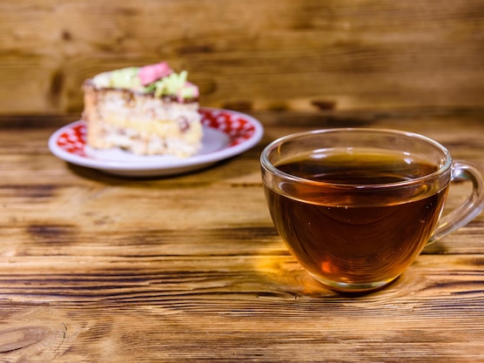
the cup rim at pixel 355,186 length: 0.104 metres
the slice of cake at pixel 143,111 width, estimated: 0.070 metres
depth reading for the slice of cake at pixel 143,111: 0.689 metres
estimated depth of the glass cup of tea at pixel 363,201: 0.457 metres
